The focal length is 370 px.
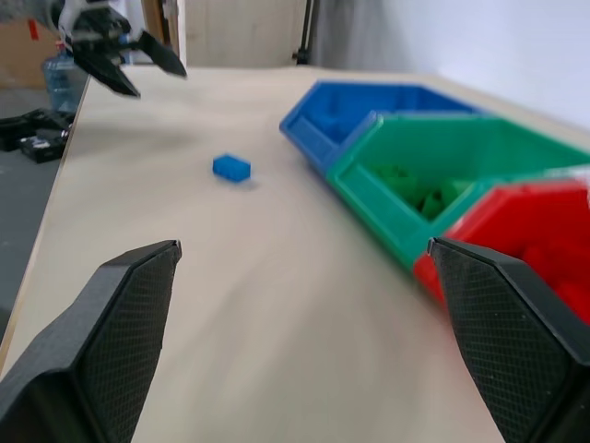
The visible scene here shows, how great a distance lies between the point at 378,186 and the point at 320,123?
154 mm

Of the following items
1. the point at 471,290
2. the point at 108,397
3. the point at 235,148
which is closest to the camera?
the point at 108,397

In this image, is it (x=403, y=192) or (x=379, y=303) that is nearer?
(x=379, y=303)

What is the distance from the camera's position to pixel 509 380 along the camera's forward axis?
0.069m

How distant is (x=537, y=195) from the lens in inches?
7.89

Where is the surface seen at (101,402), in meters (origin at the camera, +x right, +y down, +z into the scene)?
(-0.031, 0.030, 0.060)

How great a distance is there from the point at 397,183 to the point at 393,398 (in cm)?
17.2

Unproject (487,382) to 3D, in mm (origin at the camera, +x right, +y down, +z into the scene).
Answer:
(42, 34, 76)

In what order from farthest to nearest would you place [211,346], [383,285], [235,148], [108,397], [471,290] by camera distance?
[235,148]
[383,285]
[211,346]
[471,290]
[108,397]

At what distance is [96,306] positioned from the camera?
64 mm

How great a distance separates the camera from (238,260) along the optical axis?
0.795 feet

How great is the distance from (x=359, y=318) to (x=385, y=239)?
58 mm

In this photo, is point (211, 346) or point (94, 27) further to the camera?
point (94, 27)

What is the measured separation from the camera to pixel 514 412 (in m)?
0.067

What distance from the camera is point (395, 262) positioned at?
0.839ft

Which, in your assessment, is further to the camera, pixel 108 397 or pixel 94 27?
pixel 94 27

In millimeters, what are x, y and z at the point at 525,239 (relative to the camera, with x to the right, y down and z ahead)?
(140, 11, 214)

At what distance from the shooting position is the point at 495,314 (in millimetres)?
73

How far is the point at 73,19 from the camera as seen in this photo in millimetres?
340

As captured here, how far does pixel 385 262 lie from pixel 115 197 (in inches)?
8.50

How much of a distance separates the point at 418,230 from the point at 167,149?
0.893 ft

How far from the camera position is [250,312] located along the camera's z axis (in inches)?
8.11

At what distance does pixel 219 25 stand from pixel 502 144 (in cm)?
99.9
